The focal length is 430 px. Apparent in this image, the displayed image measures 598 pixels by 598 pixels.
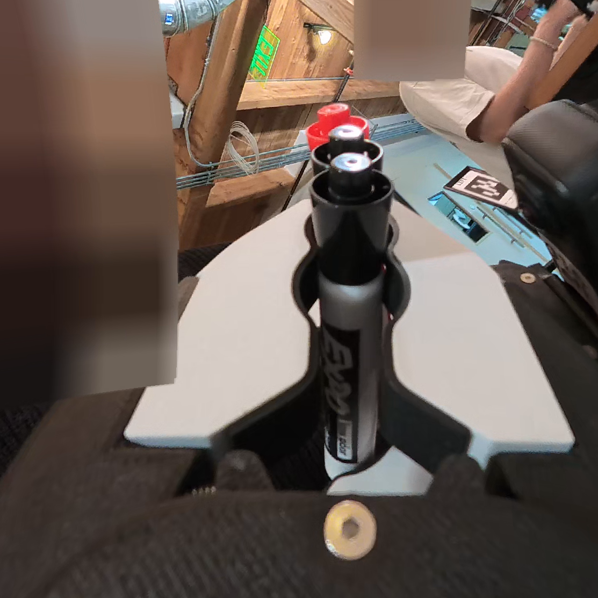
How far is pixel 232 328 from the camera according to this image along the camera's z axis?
0.286 feet

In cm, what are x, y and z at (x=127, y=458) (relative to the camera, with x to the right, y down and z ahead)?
(-2.3, 2.1, 6.9)

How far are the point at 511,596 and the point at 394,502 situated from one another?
0.015 m

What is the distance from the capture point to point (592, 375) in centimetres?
7.2

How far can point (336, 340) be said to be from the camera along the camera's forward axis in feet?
0.382

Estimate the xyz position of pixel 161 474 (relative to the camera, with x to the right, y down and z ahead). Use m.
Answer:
(-0.018, 0.023, 0.067)

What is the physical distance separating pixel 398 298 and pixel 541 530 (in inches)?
2.24

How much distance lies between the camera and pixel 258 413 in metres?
0.072

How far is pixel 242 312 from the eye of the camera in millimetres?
90

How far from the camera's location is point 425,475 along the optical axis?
14.5 centimetres

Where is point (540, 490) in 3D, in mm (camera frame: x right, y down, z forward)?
(33, 25, 60)

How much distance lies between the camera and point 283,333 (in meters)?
0.085

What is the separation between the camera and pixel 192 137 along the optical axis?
3225 mm

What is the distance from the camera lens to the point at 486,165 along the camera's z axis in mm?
1132
